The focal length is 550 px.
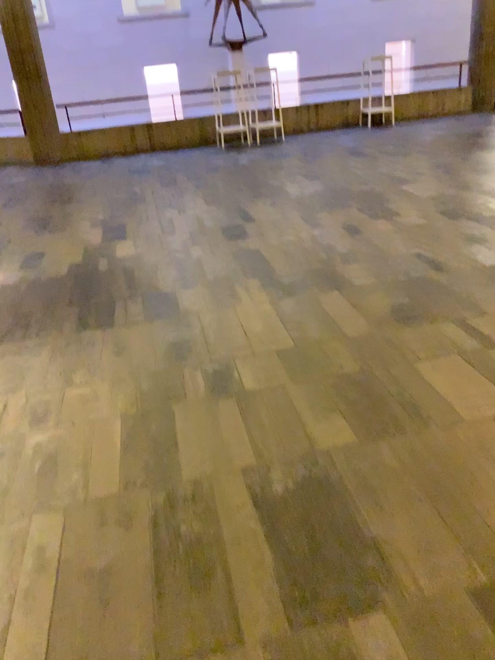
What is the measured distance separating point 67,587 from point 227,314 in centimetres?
176

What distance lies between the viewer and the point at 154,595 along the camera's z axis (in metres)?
1.40

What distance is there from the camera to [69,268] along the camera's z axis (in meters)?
3.86

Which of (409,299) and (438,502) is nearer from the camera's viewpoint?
(438,502)

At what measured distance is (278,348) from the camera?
258 cm

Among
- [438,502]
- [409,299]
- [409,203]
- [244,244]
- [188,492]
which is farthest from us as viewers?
[409,203]

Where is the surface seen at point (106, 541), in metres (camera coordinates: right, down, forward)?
(-0.41, 0.63, 1.58)

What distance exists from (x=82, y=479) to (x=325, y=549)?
2.77 feet

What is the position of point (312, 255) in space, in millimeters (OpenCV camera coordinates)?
(452, -465, 3773)

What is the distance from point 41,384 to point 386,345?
1.56 m

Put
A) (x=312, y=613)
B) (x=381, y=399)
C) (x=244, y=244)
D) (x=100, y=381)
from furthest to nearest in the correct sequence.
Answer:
(x=244, y=244) → (x=100, y=381) → (x=381, y=399) → (x=312, y=613)

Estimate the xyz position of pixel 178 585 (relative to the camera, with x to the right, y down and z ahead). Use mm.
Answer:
(-177, 678, 1415)

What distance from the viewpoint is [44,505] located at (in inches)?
68.5

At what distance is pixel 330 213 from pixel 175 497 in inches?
131

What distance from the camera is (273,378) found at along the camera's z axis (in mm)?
2328

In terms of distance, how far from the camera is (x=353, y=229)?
4.18m

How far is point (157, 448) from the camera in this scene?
1976mm

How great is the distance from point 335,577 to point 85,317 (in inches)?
84.1

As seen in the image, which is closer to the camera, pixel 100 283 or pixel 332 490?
pixel 332 490

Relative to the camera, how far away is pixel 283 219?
15.1 feet

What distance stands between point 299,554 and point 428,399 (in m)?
0.87

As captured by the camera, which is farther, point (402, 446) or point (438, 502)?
point (402, 446)

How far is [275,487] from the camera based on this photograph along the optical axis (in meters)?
1.72
